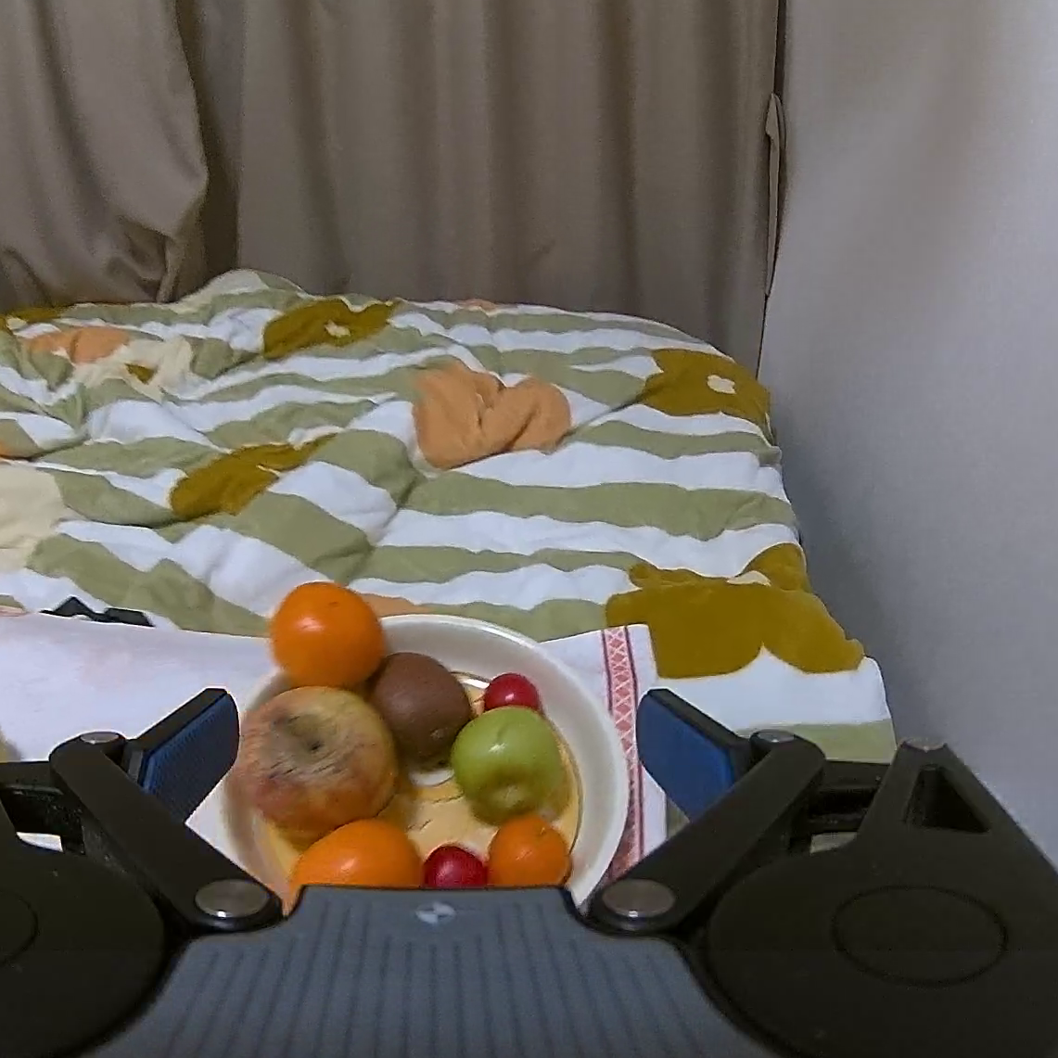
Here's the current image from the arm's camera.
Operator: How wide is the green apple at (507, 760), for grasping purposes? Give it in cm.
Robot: 5.0 cm
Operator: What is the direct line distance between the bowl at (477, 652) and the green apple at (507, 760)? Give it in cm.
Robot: 9.2 cm
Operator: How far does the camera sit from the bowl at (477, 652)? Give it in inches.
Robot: 15.3 in
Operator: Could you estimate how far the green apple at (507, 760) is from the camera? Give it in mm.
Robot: 304 mm
